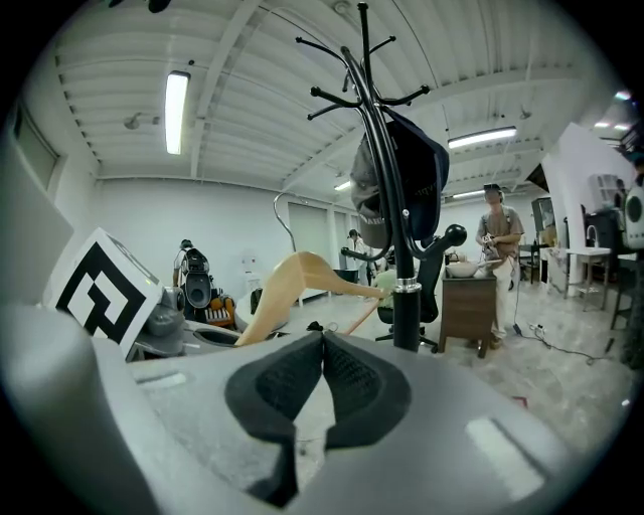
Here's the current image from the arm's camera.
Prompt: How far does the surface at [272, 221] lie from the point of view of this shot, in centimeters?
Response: ~339 centimeters

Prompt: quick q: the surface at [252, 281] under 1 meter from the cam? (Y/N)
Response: N

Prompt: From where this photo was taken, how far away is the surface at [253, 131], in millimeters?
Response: ~1752 millimeters

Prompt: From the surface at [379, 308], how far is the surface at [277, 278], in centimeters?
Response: ~164 centimeters

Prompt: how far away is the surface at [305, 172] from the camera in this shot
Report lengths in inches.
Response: ~109 inches

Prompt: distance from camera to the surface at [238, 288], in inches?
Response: ~110 inches

